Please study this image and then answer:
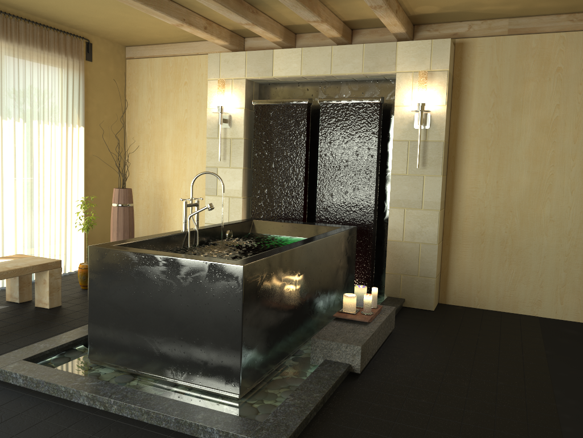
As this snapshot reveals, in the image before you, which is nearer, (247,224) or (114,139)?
(247,224)

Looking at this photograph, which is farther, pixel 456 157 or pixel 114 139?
pixel 114 139

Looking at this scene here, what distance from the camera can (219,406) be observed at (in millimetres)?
2634

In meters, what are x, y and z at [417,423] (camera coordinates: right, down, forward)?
(0.64, 1.07, 2.56)

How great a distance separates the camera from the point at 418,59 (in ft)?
14.8

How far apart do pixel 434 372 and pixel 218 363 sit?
140cm

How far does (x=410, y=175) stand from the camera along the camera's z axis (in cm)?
462

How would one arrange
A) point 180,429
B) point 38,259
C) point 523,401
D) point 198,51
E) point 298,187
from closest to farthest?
point 180,429, point 523,401, point 38,259, point 298,187, point 198,51

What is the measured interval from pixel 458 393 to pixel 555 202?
2349 millimetres

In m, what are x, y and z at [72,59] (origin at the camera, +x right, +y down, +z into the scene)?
(-2.36, -1.63, 5.43)

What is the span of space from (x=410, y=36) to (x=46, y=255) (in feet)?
14.0

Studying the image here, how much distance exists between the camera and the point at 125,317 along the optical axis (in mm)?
2966

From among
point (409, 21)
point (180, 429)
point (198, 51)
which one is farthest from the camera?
point (198, 51)

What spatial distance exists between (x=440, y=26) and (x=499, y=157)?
134 centimetres

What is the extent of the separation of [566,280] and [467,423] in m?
2.47

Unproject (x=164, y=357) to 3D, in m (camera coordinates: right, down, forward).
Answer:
(-0.72, 0.83, 2.87)

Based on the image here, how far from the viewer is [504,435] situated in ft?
8.10

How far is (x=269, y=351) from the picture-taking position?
2999 mm

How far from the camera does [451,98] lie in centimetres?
475

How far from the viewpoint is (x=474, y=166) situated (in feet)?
15.4

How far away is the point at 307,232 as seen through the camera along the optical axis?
4.55 meters

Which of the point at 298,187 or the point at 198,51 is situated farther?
the point at 198,51

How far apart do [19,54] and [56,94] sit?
53cm
